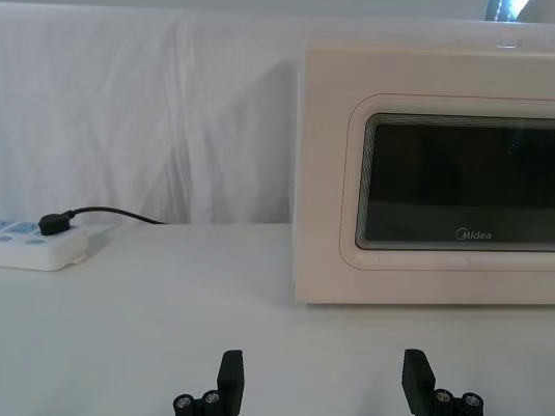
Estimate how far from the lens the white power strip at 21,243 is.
19.4 inches.
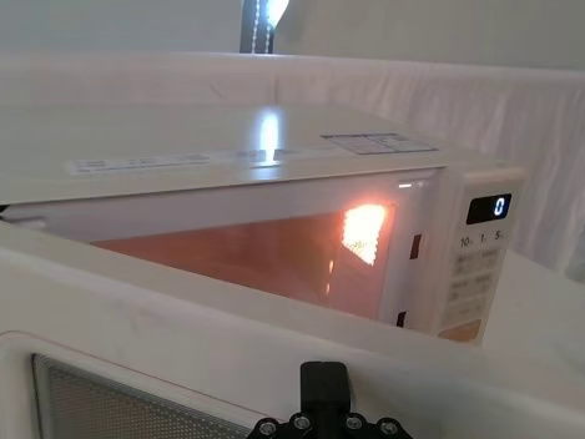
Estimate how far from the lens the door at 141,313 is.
7.4 inches.
